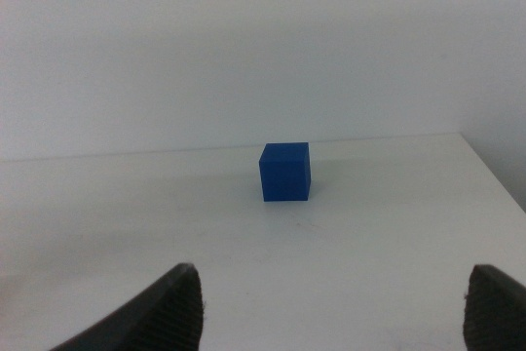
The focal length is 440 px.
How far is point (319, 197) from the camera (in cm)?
50.2
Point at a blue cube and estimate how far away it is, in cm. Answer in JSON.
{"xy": [284, 172], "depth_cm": 47.5}
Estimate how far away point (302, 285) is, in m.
0.366
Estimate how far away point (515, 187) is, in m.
0.692
